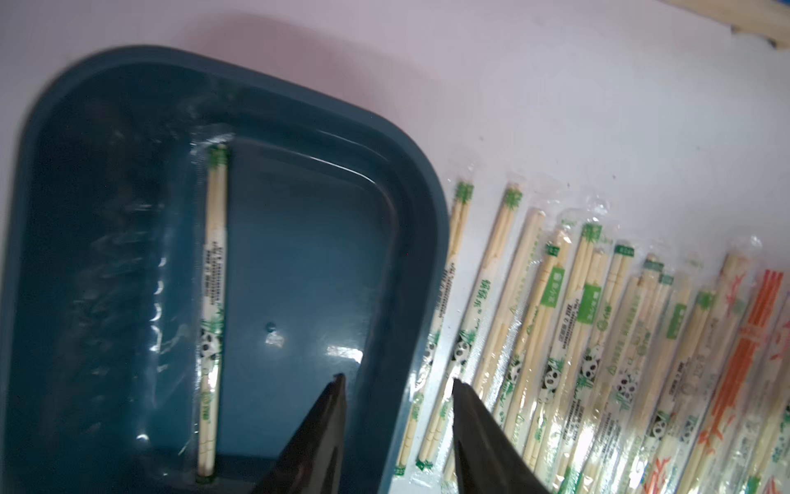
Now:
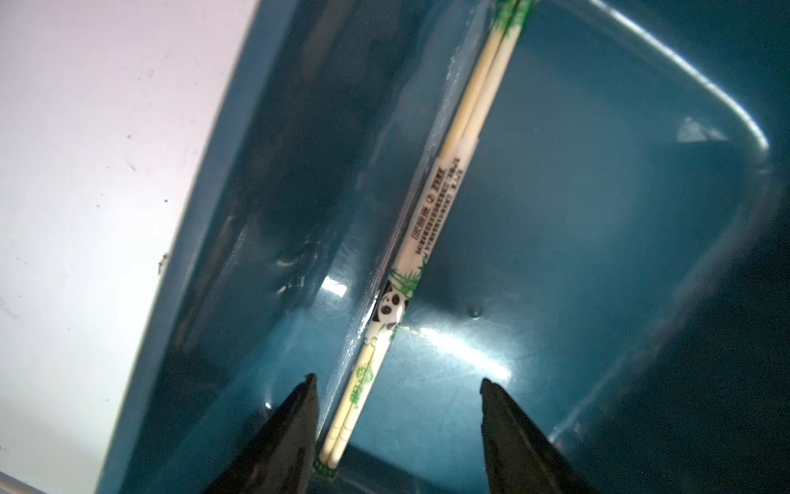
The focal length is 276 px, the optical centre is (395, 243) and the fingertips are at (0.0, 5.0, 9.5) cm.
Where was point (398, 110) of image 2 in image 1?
[168, 225]
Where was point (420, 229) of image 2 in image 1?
[208, 289]
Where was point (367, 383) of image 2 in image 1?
[211, 401]
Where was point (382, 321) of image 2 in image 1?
[205, 355]
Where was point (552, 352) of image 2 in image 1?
[329, 342]
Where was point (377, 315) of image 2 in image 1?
[201, 353]
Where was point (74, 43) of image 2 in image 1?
out of view
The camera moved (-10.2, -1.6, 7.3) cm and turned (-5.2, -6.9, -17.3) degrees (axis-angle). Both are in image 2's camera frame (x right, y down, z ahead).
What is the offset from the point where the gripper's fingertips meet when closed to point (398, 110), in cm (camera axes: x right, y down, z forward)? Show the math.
In image 1: (168, 225)
Lens distortion: small
Corrected for the turn = (168, 225) rotated by (5.2, 6.9, 17.3) degrees = (232, 144)
Parallax in x = 232 − 398 = -166 px
Pixels from centre = 232 − 395 = -163 px
Depth = (focal length × move right − pixels from centre × move ahead) / parallax = (276 × (-10.2) − (-163) × 7.3) / (-166) = (-2815.2 − (-1189.9)) / (-166) = -1625.3 / (-166) = 9.8 cm
Right of the camera ≈ 0.1 cm
Down from the camera ≈ -4.4 cm
From the fingertips = (right, down, depth) − fingertips = (0.1, -4.4, 9.8) − (0.0, 5.0, 9.5) = (0.1, -9.4, 0.3) cm
If I closed now, would that point be between the fingertips? no
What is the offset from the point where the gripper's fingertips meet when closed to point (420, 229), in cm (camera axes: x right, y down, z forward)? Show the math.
In image 1: (208, 289)
Lens distortion: small
Corrected for the turn = (208, 289) rotated by (5.2, 6.9, 17.3) degrees = (252, 213)
Parallax in x = 252 − 420 = -168 px
Pixels from centre = 252 − 395 = -143 px
Depth = (focal length × move right − pixels from centre × move ahead) / parallax = (276 × (-10.2) − (-143) × 7.3) / (-168) = (-2815.2 − (-1043.9)) / (-168) = -1771.3 / (-168) = 10.5 cm
Right of the camera = (x − centre x) × depth / focal length = (420 − 395) × 10.5 / 276 = 1.0 cm
Down from the camera = (y − centre y) × depth / focal length = (229 − 243) × 10.5 / 276 = -0.5 cm
From the fingertips = (right, down, depth) − fingertips = (1.0, -0.5, 10.5) − (0.0, 5.0, 9.5) = (1.0, -5.5, 1.0) cm
If I closed now, would that point be between the fingertips? no
